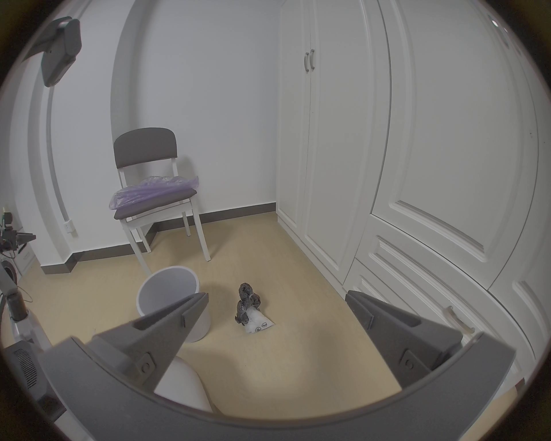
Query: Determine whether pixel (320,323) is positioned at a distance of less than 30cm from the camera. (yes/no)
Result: No.
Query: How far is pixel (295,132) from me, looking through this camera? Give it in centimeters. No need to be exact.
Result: 74cm.
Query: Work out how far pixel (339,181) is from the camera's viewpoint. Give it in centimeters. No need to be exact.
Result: 54cm.
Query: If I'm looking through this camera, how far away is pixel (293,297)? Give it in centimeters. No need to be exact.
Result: 65cm.
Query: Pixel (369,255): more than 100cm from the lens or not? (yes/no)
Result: No.
